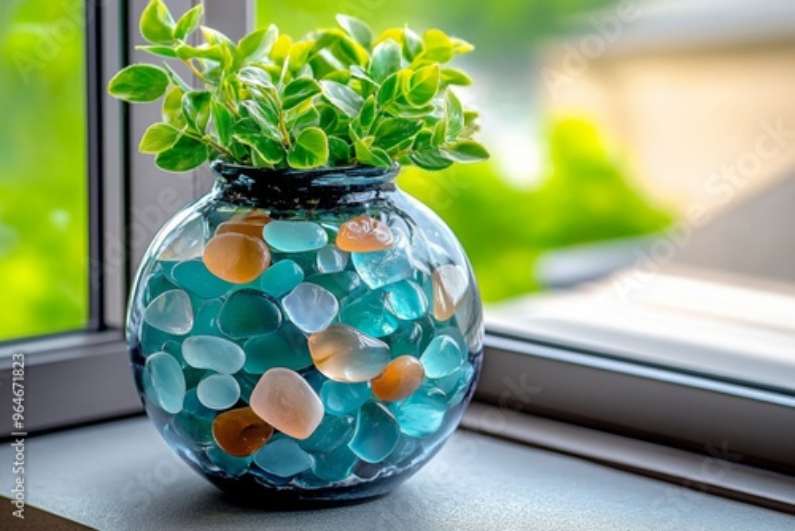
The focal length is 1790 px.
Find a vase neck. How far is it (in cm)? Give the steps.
Pixel: (301, 186)
Opposite edges: (213, 186), (395, 186)
Span in the image = 395 - 213 = 182 px
True span: about 9.5 cm
Distance = focal length * true span / span in the image = 1790 * 9.5 / 182 = 93.4 cm
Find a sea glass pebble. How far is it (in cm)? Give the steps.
Pixel: (349, 353)
Opposite edges: (309, 345), (388, 361)
Span in the image = sqrt((388 - 309)^2 + (361 - 345)^2) = 81 px
True span: about 4.1 cm
Distance = focal length * true span / span in the image = 1790 * 4.1 / 81 = 90.6 cm
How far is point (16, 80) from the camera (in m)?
1.204
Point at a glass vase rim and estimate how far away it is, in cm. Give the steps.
Pixel: (307, 175)
Opposite edges: (210, 169), (395, 177)
Span in the image = sqrt((395 - 210)^2 + (177 - 169)^2) = 185 px
True span: about 9.6 cm
Distance = focal length * true span / span in the image = 1790 * 9.6 / 185 = 92.9 cm
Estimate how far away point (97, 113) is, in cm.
114.4
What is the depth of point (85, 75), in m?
1.142
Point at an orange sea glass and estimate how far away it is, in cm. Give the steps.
Pixel: (236, 256)
Opposite edges: (204, 255), (269, 259)
Span in the image = sqrt((269 - 204)^2 + (259 - 255)^2) = 65 px
True span: about 3.3 cm
Distance = focal length * true span / span in the image = 1790 * 3.3 / 65 = 90.9 cm
